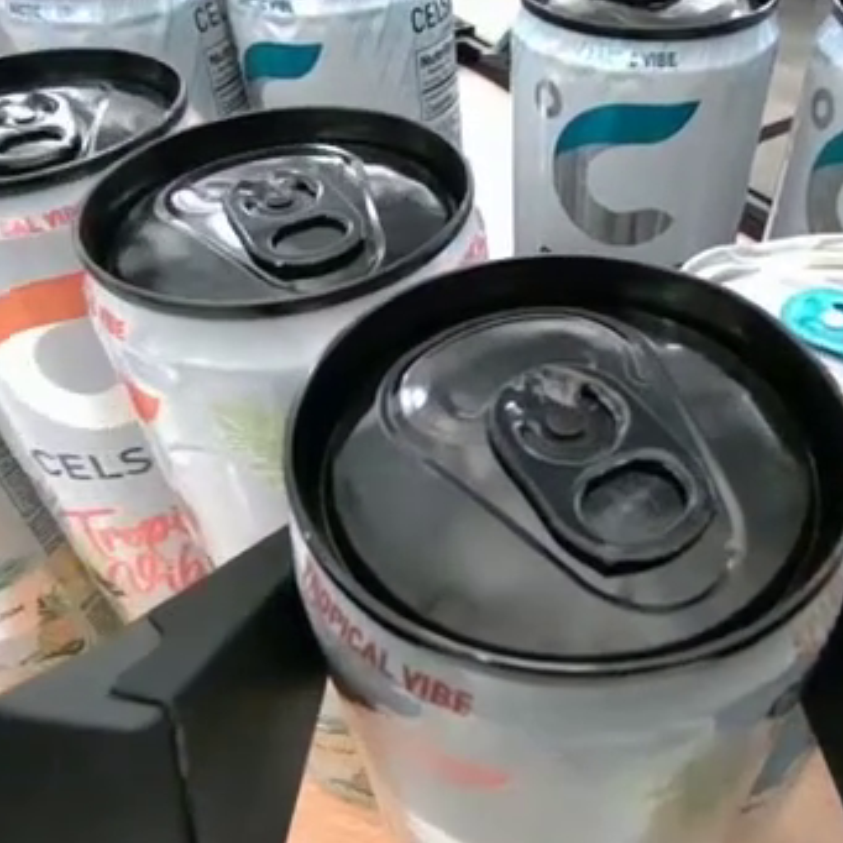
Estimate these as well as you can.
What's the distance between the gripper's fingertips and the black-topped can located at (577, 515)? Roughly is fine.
0.04 m
